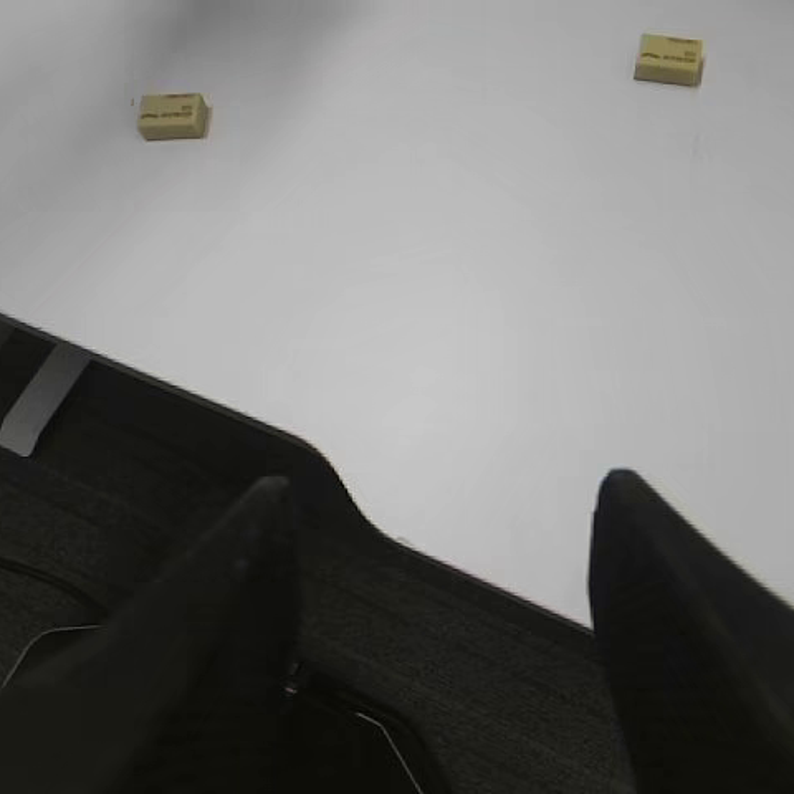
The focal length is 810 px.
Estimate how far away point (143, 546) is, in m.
1.026
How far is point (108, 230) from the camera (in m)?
0.409
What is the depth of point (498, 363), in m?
0.360
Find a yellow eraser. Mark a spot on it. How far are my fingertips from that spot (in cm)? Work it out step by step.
Where the fingertips would meet: pixel (446, 536), depth ≈ 12.1 cm
Yellow eraser: pixel (667, 58), depth ≈ 41.4 cm
Ahead = object depth − fingertip depth = 41.4 − 12.1 = 29.3 cm
Right of the fingertips ≈ 10.9 cm
Down from the fingertips ≈ -18.2 cm
Total distance = √(ahead² + right² + down²) = √(29.3² + 10.9² + (-18.2)²) = 36.2 cm
